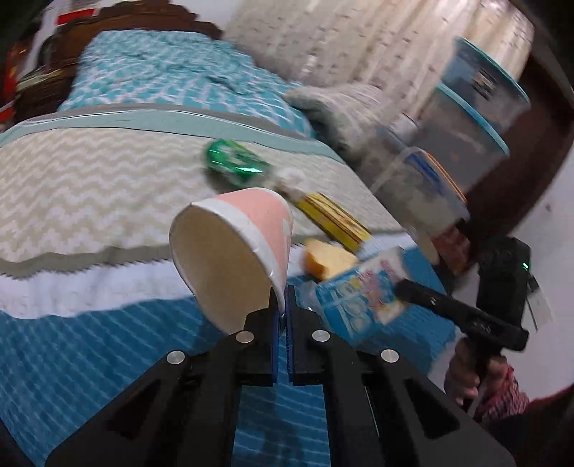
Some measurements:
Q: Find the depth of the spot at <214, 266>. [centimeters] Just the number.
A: 13.5
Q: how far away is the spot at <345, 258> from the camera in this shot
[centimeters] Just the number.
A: 30.4
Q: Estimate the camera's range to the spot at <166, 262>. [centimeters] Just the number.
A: 19.7
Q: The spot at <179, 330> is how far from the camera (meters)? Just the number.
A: 0.162
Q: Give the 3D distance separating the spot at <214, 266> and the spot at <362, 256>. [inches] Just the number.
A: 11.4
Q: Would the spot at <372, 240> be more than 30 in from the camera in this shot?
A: no
